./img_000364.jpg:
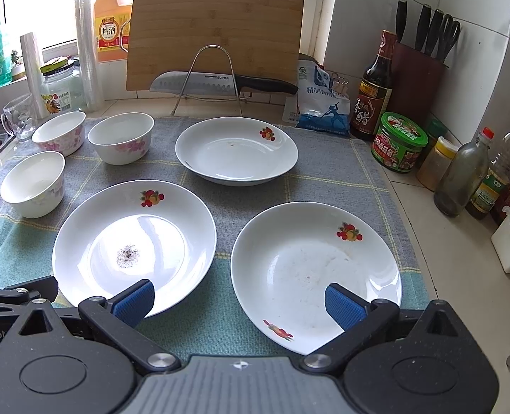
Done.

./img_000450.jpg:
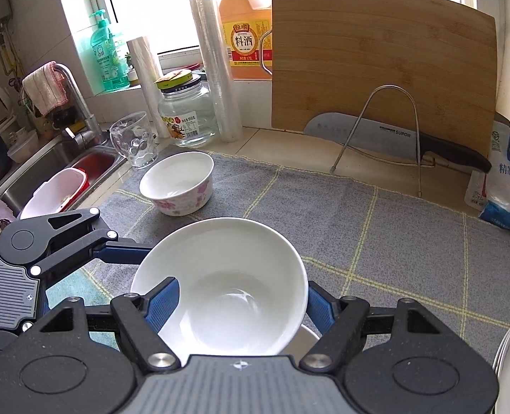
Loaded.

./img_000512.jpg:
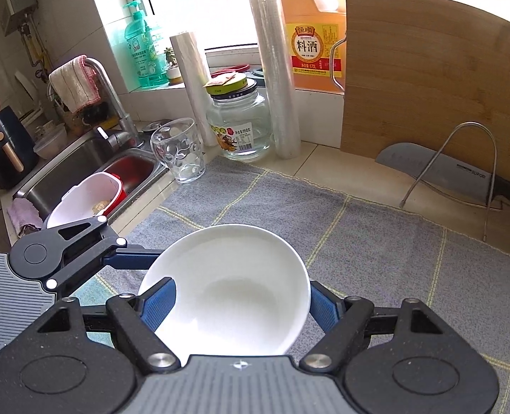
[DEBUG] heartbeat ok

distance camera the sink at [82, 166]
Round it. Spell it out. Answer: eighty-four centimetres
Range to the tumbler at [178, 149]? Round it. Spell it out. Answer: forty-two centimetres
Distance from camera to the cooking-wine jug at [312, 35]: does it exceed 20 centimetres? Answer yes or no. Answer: yes
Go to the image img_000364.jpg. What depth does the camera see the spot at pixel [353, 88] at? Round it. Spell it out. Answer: fifty-six centimetres
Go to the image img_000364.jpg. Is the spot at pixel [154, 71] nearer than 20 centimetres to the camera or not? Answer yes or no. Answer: no
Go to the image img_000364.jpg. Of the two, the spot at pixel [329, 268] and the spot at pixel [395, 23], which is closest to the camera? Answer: the spot at pixel [329, 268]
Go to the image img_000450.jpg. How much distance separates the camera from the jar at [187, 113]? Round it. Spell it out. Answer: forty-seven centimetres
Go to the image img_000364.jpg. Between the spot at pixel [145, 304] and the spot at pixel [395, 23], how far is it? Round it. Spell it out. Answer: sixty-eight centimetres
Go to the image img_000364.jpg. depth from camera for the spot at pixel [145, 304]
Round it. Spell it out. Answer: eleven centimetres
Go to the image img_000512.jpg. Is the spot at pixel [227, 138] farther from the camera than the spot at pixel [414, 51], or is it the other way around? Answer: the spot at pixel [227, 138]
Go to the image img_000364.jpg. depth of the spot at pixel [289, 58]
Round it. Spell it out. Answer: forty-nine centimetres
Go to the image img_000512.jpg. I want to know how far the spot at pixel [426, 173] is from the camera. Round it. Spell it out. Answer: thirty-one centimetres
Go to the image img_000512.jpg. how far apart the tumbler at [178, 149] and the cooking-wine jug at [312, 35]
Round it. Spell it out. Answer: twenty-nine centimetres
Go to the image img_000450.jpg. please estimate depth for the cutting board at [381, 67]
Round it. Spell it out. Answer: thirty-one centimetres
